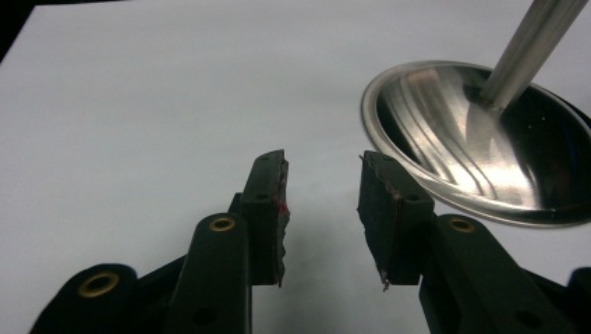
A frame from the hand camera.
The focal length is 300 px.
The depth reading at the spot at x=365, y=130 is 7.1 inches.
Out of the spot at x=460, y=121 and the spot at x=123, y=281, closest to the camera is the spot at x=123, y=281.
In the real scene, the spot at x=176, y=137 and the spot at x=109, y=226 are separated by 2.4 inches, point to point.
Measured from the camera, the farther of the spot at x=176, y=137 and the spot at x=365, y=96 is the spot at x=365, y=96.
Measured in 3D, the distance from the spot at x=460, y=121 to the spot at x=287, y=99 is 4.2 inches.
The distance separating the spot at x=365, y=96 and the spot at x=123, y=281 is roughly 6.9 inches.
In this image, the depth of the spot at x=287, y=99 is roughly 7.8 inches.
